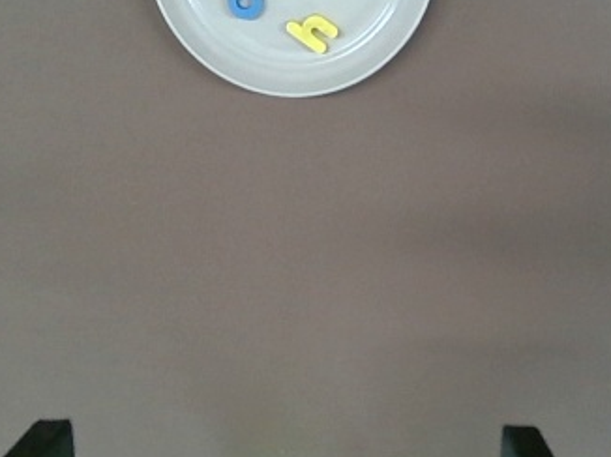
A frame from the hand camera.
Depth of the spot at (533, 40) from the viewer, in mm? 521 millimetres
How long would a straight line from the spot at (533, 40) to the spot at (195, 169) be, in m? 0.276 metres
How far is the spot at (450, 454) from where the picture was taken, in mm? 685 millimetres
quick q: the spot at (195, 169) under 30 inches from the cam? yep
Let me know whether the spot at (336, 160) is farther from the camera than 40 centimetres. yep
